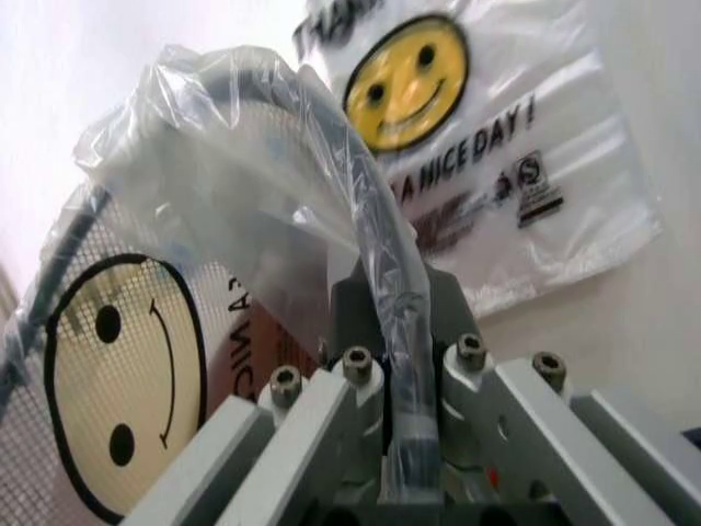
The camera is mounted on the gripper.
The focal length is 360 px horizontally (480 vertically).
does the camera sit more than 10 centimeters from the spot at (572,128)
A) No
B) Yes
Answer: B)
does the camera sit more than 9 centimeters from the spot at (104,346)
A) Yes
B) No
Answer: A)
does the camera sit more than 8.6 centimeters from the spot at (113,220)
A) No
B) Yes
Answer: B)
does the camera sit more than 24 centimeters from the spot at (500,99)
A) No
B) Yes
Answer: B)
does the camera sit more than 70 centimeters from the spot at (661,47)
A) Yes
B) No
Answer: B)
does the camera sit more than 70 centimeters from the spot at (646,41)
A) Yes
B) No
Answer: B)
